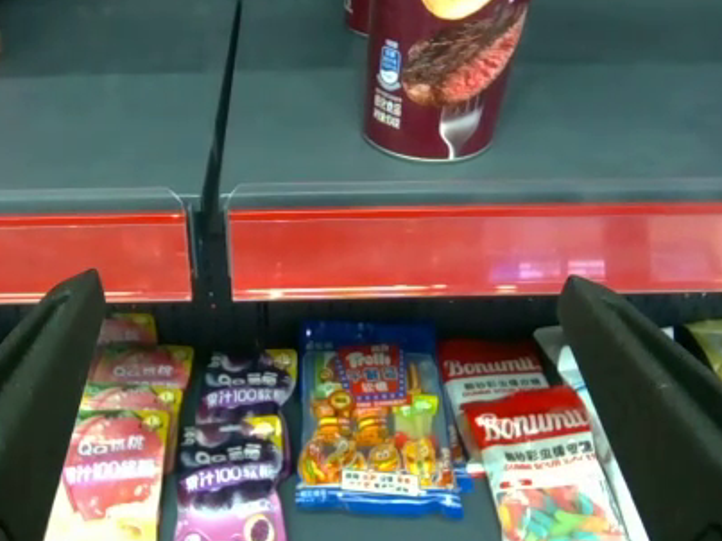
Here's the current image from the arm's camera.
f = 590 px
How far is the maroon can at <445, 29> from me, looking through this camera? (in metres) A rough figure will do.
Estimated at 0.24 metres.
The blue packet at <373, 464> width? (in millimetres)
Probably around 156 millimetres.
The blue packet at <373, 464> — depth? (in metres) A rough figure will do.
Somewhere near 0.60 metres.
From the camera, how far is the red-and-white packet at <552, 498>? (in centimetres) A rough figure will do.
58 centimetres, roughly.
